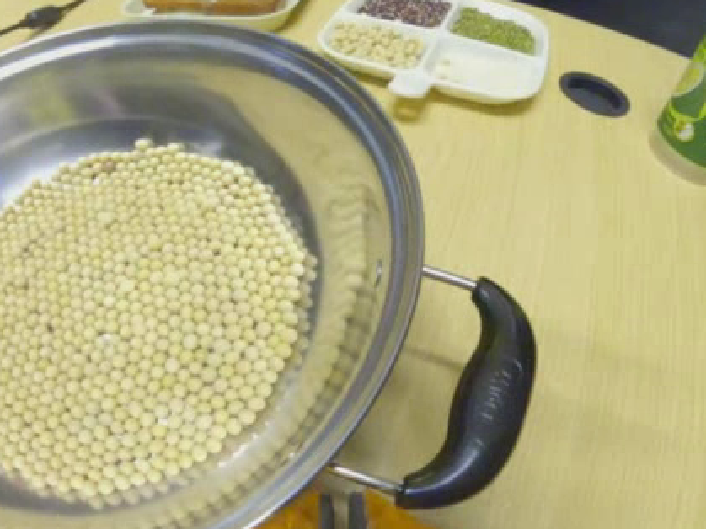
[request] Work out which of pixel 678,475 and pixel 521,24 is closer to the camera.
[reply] Pretty sure it's pixel 678,475.
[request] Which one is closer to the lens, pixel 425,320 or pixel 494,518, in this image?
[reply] I'd say pixel 494,518.
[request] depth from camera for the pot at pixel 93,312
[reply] 20.1 centimetres from the camera.
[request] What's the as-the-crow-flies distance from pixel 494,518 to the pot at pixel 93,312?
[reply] Approximately 18.2 centimetres.
